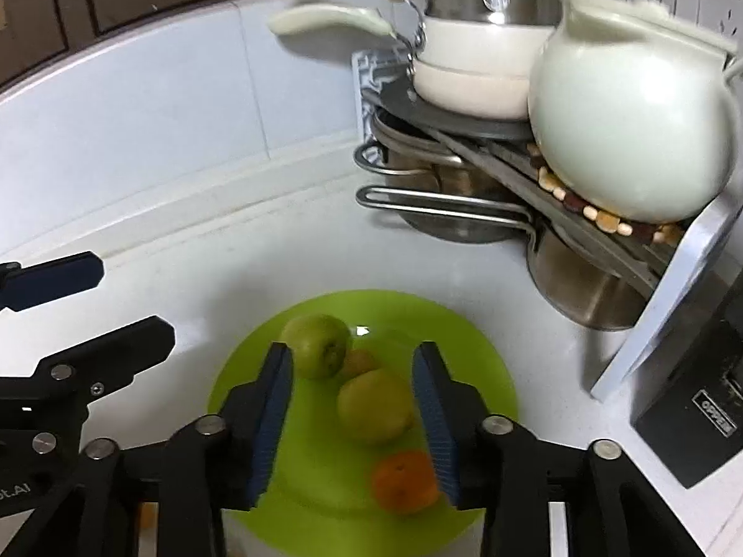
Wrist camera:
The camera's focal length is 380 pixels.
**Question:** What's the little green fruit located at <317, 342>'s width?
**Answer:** 4.8cm.

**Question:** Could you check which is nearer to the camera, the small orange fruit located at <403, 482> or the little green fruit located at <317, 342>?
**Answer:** The small orange fruit.

